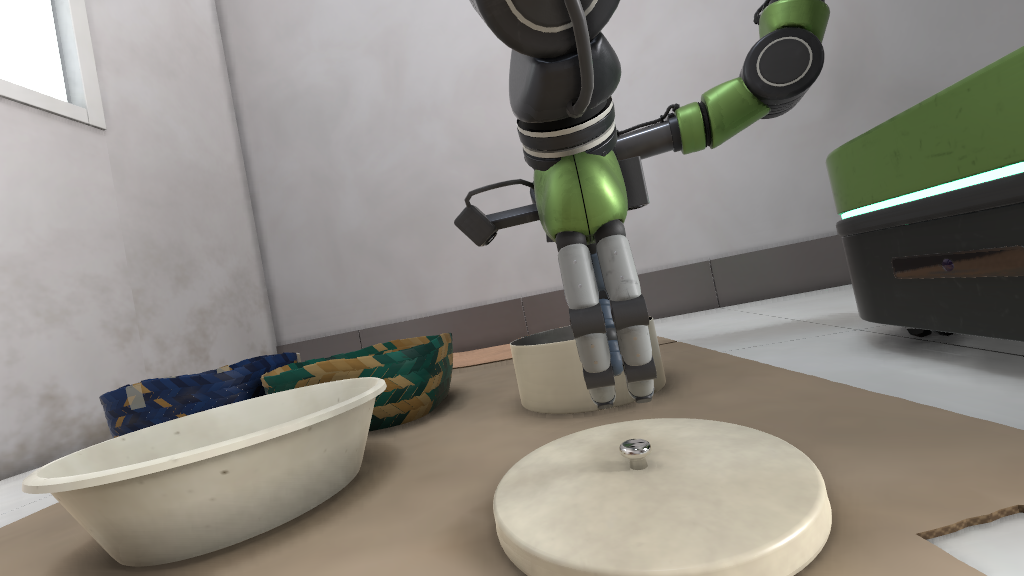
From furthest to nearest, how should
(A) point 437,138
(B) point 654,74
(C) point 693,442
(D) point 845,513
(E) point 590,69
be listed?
(A) point 437,138, (B) point 654,74, (C) point 693,442, (D) point 845,513, (E) point 590,69

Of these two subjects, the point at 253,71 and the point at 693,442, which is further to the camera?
the point at 253,71

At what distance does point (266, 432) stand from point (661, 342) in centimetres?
72.1

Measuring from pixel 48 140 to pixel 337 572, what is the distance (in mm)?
1323

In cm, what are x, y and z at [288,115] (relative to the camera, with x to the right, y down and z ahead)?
(-82.8, -63.9, 152.3)

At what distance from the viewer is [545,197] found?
248 mm

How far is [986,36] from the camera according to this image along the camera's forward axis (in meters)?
1.150

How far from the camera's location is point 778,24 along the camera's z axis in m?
0.592

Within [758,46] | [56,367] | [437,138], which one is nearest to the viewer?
[758,46]

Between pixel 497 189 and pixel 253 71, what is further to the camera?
pixel 253 71

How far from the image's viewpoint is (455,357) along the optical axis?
1.266 m

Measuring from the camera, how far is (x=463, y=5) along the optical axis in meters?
1.407

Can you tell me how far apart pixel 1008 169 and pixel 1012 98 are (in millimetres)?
53

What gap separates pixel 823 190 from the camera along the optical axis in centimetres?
122.1

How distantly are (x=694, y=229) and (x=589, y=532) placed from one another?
123.3cm

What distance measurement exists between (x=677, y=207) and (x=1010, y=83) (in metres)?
1.007

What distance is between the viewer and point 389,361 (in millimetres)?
559

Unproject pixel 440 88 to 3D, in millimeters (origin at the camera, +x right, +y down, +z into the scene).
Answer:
(-247, -690, 1422)

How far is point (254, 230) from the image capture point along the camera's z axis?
1.540m

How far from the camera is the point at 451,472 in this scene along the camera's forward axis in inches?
14.77

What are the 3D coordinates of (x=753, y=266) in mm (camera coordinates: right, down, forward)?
(733, -65, 1248)

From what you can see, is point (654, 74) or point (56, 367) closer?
point (56, 367)

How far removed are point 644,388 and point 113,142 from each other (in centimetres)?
151.3
